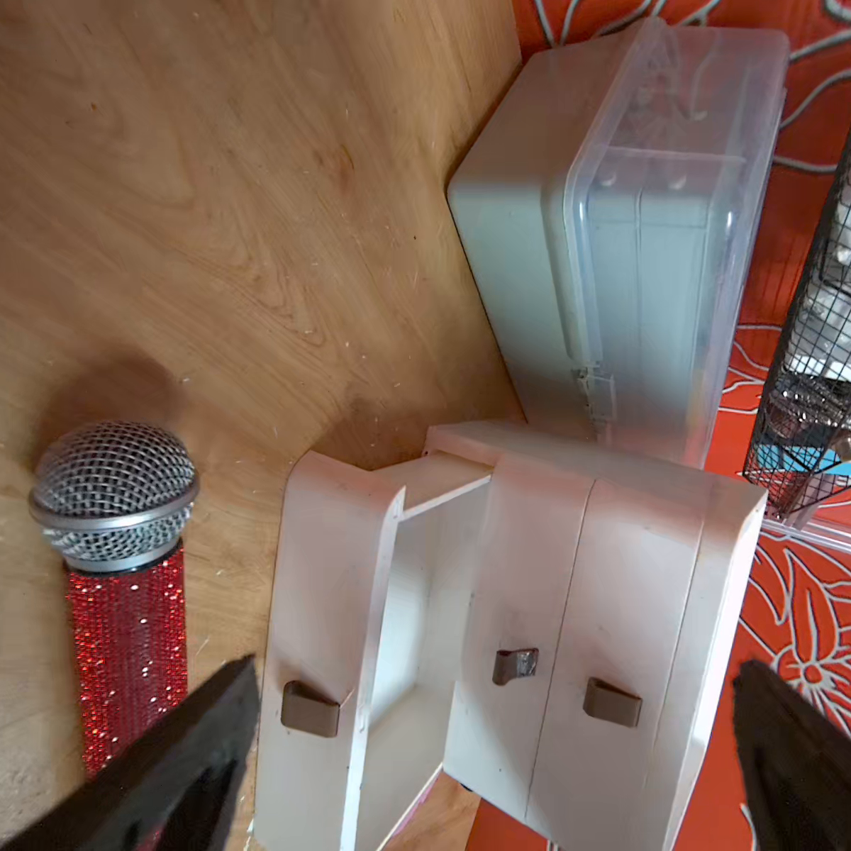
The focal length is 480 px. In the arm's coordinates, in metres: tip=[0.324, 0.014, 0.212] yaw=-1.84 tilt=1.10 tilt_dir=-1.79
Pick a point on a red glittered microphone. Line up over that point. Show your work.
Red glittered microphone: pixel (110, 503)
Where the gripper would land: (44, 469)
Error right in the picture ≈ 0.009 m
Error up in the picture ≈ -0.014 m
Picture right, in the arm's axes = (cos(yaw), sin(yaw)) = (cos(-1.84), sin(-1.84)) = (-0.266, -0.964)
Picture up, in the arm's axes = (-sin(yaw), cos(yaw)) = (0.964, -0.266)
Move = error right × picture right + error up × picture up = 0.009 × (-0.266, -0.964) + (-0.014) × (0.964, -0.266) = (-0.016, -0.005) m
Goal = tip + move = (0.324, 0.014) + (-0.016, -0.005) = (0.308, 0.009) m
Distance to move = √((-0.016)² + (-0.005)²) = 0.017 m
Lined up before moving (within 0.02 m)? 0.017 < 0.02, so yes
